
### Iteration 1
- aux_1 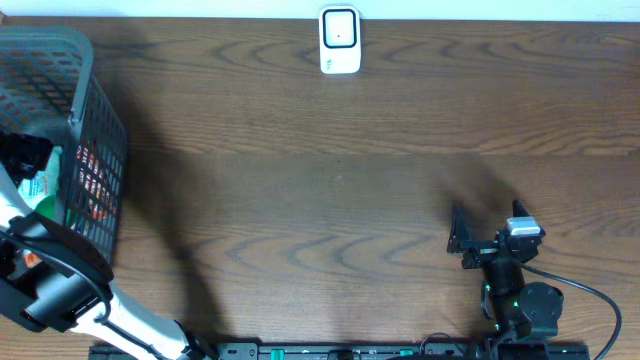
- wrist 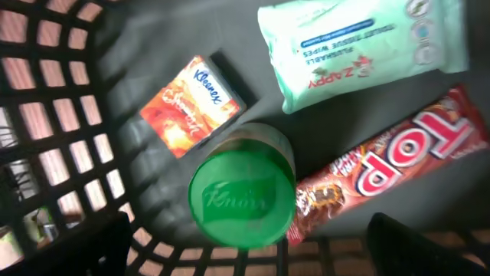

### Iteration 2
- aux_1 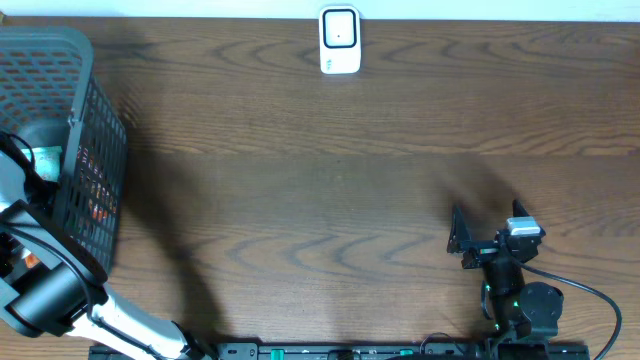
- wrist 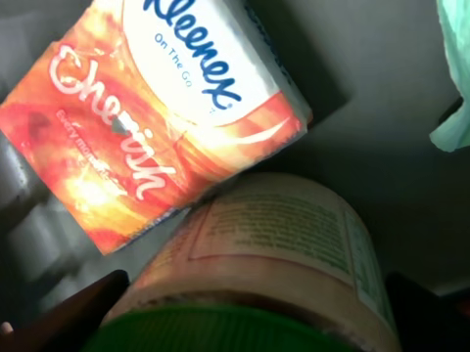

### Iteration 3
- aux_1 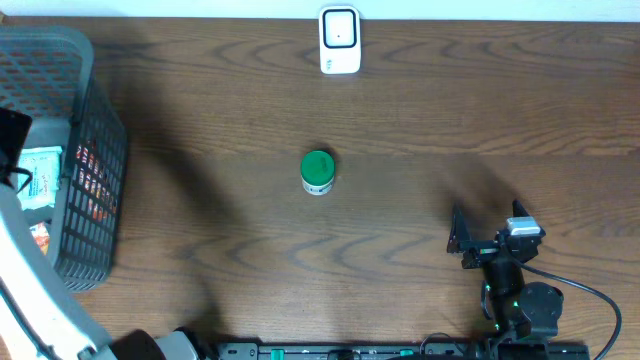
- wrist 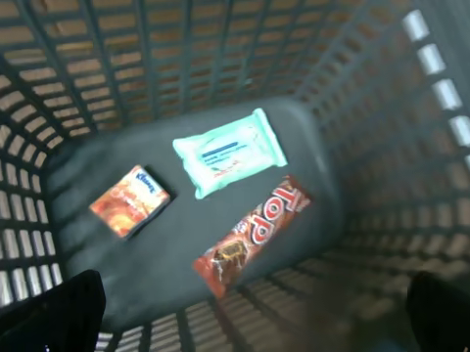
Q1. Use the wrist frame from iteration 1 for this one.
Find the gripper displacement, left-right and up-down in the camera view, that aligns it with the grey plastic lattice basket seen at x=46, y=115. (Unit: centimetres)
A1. left by 14.6 cm; up by 0.8 cm

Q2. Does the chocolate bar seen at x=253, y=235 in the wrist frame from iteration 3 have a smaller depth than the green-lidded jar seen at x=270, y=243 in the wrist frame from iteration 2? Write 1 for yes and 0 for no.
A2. 0

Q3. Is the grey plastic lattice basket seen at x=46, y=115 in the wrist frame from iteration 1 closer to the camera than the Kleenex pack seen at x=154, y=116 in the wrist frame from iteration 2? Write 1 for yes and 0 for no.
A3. 0

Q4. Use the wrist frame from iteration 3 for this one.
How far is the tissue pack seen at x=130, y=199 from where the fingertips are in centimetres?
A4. 29.9 cm

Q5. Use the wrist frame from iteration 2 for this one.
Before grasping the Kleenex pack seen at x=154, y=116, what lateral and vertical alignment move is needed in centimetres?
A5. left by 2.3 cm; up by 5.2 cm

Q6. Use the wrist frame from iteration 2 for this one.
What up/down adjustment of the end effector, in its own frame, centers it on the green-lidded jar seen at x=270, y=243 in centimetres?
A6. up by 2.8 cm

